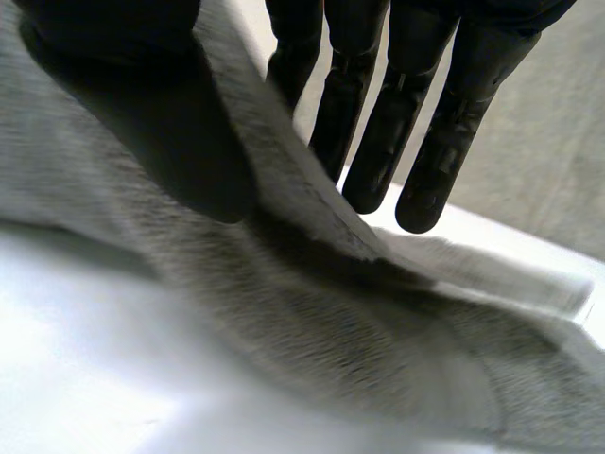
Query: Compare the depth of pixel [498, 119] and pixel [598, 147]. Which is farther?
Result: pixel [498, 119]
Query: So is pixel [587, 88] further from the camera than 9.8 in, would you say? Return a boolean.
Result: true
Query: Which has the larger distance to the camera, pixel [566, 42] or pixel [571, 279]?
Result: pixel [566, 42]
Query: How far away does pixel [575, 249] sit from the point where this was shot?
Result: 19.9 in
